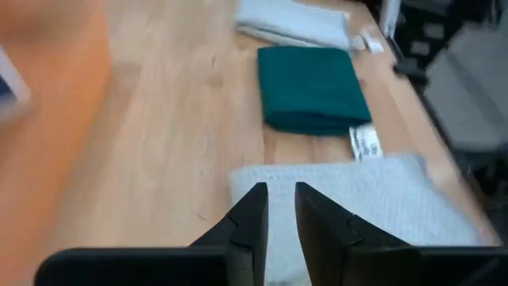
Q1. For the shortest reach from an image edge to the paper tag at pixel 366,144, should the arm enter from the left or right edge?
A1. right

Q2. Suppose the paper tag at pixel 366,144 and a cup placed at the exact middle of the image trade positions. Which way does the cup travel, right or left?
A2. right

